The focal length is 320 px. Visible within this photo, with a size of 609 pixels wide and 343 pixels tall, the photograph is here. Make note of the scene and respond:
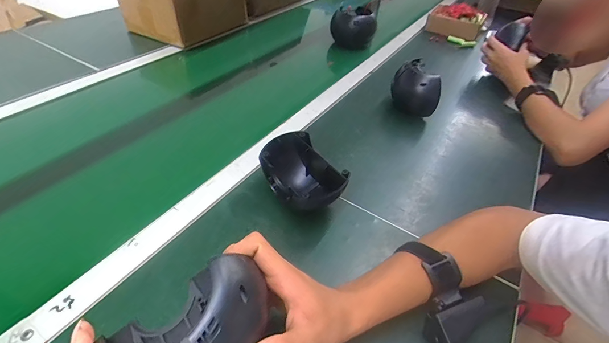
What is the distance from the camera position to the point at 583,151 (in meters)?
0.597

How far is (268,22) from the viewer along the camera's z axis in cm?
111.0

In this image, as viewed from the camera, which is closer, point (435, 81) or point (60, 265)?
point (435, 81)

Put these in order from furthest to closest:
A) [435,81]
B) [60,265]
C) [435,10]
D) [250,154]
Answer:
[435,10] > [60,265] > [435,81] > [250,154]

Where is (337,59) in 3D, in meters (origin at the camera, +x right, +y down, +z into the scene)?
(0.100, -0.340, 0.977)

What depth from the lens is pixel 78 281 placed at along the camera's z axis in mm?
368

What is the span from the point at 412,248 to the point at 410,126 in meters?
0.338

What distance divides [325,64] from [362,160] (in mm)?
543

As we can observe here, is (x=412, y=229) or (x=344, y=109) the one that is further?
(x=344, y=109)

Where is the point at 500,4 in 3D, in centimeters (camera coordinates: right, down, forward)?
(66.3, -56.3, 108.6)

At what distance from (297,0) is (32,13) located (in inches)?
59.58

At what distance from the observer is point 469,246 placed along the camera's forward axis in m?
0.371

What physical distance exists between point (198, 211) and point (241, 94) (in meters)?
0.652

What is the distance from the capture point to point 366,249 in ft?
1.402

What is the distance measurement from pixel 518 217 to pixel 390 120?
323 millimetres

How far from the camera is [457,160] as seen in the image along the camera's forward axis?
0.578 meters

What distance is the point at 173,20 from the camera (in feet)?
2.607

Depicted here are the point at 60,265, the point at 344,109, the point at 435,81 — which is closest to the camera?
the point at 435,81

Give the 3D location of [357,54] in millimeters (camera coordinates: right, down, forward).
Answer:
(156, -342, 942)

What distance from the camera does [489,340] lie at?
351 mm

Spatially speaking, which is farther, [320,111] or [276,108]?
[276,108]

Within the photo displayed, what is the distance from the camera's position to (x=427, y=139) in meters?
0.614

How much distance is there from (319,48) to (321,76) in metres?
0.091
